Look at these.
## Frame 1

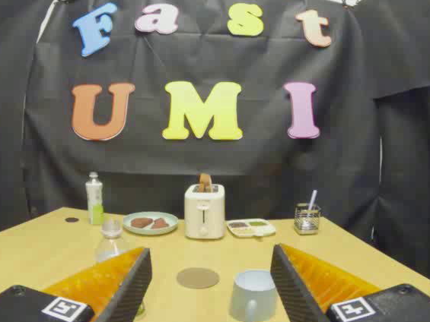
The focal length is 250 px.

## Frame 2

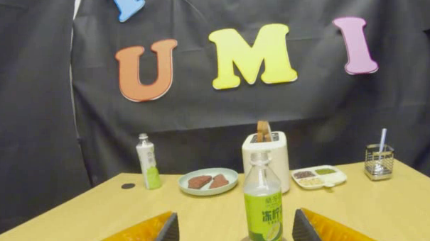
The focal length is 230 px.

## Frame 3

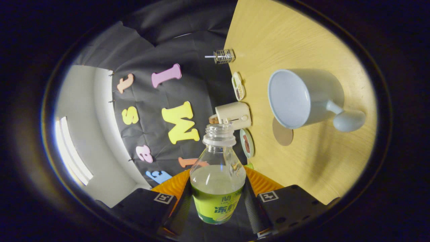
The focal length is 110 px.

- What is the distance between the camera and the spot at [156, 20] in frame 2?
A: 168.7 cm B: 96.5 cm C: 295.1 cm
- B
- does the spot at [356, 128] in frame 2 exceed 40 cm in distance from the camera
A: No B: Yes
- B
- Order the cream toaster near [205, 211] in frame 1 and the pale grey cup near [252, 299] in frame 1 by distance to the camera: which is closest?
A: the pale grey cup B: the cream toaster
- A
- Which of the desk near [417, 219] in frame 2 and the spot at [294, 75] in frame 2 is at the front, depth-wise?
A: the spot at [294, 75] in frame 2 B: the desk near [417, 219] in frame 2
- B
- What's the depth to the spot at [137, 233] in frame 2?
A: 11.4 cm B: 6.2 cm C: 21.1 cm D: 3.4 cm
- A
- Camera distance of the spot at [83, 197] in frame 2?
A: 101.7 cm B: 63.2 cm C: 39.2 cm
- B
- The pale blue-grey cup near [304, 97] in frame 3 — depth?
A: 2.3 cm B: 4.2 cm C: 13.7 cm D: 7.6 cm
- D
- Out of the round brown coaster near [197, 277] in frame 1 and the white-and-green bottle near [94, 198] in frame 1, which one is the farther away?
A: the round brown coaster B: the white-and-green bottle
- B
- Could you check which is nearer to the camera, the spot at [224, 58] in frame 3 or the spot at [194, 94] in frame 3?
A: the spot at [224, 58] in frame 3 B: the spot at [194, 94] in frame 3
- A
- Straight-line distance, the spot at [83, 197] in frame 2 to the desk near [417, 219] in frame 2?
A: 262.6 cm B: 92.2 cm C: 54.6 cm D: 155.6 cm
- B
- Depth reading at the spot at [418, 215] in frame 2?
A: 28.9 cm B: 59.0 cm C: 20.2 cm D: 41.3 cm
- A
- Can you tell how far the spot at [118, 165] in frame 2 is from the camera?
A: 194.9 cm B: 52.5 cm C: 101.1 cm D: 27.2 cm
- C
